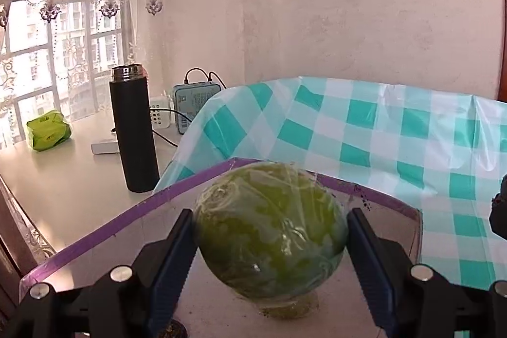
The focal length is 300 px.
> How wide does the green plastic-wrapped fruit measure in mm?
51
